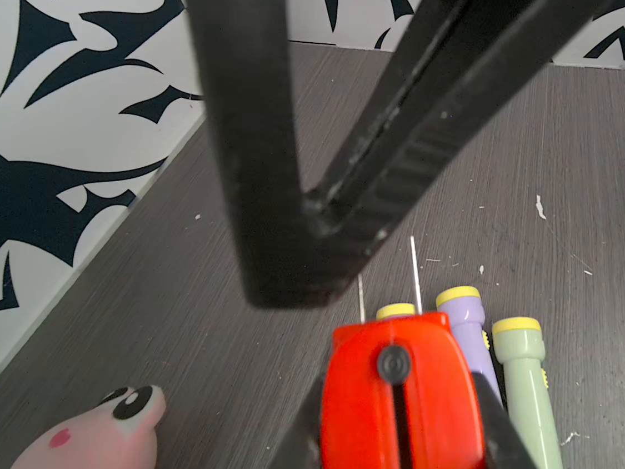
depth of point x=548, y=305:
36.3cm
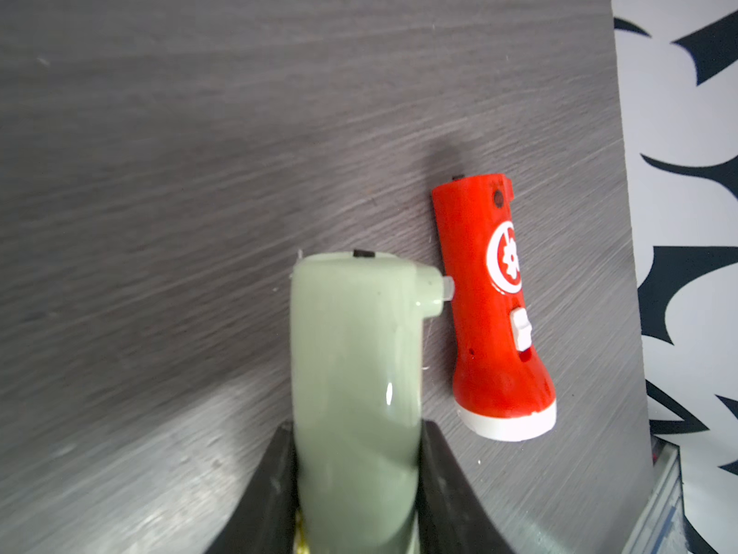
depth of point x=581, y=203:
25.9cm
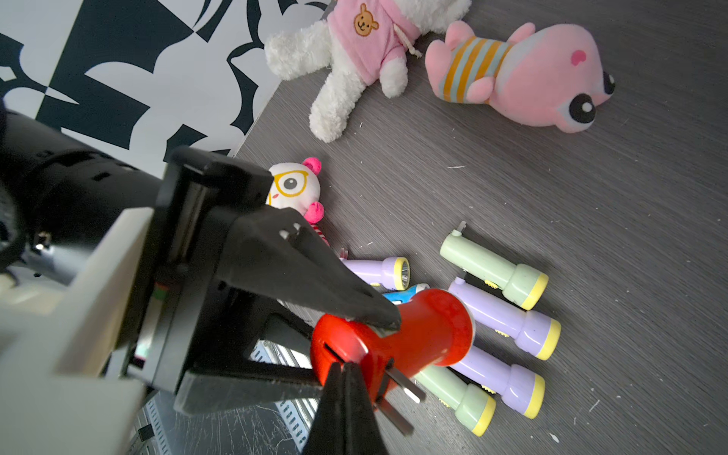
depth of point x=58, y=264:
10.0cm
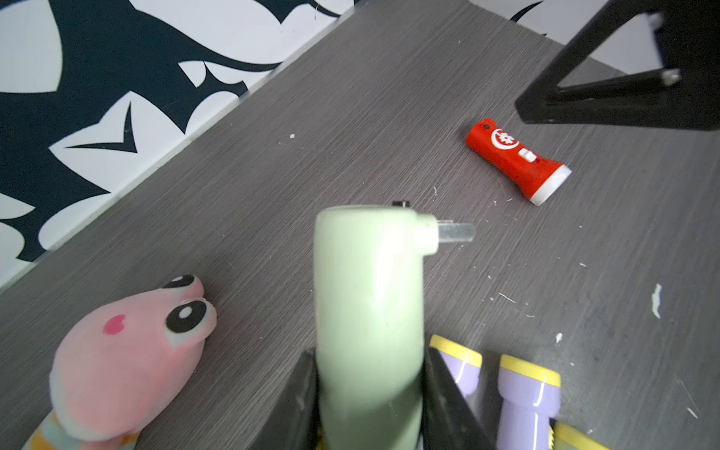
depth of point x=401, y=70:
41.6cm
